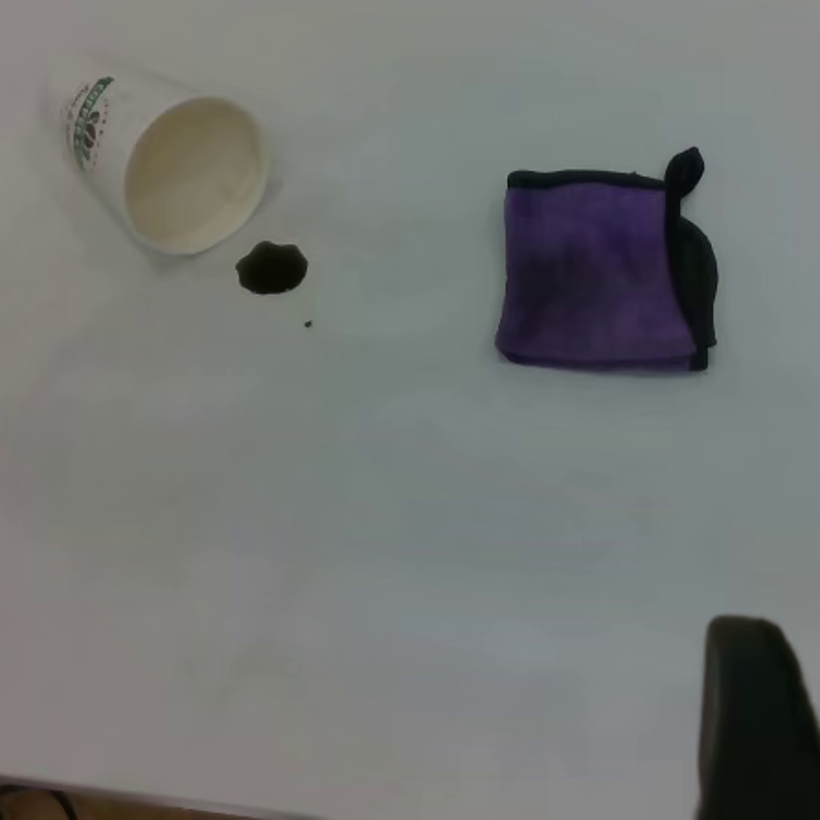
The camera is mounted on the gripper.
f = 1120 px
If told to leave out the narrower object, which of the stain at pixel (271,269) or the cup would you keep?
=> The cup
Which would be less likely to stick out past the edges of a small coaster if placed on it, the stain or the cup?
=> The stain
